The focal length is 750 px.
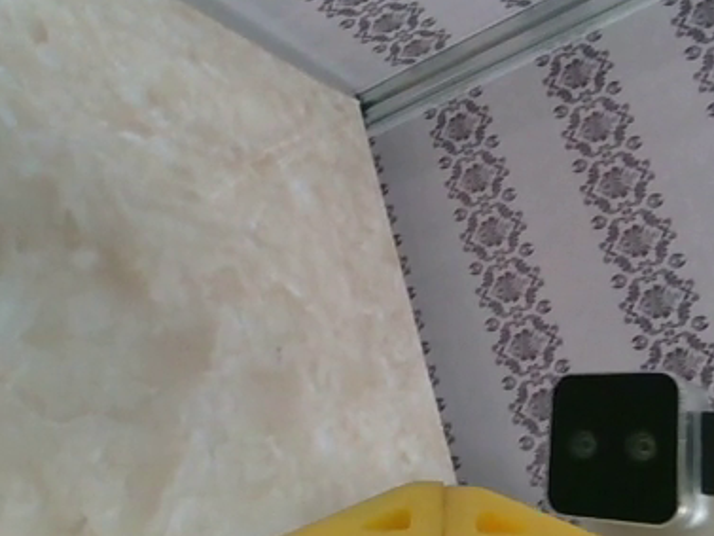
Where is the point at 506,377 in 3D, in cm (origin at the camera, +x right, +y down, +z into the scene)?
(14.7, 10.7, 72.1)

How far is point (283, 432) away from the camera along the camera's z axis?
0.48 meters

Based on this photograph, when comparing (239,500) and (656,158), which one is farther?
(656,158)

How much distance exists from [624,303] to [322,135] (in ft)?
1.03

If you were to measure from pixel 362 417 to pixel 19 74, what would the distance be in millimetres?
320

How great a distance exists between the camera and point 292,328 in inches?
20.63

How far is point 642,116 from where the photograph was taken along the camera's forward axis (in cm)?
68.0

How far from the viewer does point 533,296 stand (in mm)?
717

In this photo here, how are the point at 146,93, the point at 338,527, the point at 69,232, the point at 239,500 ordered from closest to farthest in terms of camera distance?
1. the point at 338,527
2. the point at 69,232
3. the point at 239,500
4. the point at 146,93

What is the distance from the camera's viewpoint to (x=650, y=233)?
2.178 ft

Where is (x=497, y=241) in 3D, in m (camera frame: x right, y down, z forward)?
(0.143, -0.027, 0.745)

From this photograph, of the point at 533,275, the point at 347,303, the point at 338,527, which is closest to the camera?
the point at 338,527

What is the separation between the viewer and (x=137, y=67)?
18.90 inches

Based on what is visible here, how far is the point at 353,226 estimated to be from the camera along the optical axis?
2.148 ft

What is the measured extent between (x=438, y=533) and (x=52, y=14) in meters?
0.43

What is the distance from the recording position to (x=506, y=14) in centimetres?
72.8

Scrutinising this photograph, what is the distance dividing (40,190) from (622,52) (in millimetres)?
546

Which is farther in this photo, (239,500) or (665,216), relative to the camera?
(665,216)

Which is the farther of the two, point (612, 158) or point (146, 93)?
point (612, 158)

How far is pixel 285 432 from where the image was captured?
0.48 metres

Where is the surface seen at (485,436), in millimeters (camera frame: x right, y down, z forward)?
(127, 165, 724)

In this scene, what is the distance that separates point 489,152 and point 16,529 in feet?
1.87

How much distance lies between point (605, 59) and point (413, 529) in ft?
2.33
